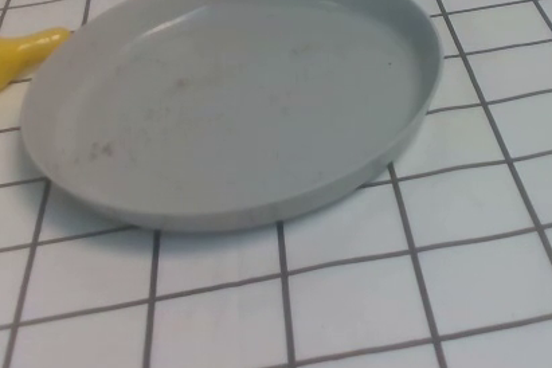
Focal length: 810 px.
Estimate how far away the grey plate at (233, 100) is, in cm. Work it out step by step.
True size ~ 19.4 cm
Opposite edges: (26, 147), (441, 51)
Apparent size = sqrt((441 - 26)**2 + (147 - 51)**2) = 426 px
Distance from the camera = focal length * true size / apparent size = 810 * 19.4 / 426 = 36.9 cm
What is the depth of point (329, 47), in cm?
42.8
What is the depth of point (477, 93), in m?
0.400
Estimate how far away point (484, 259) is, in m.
0.314
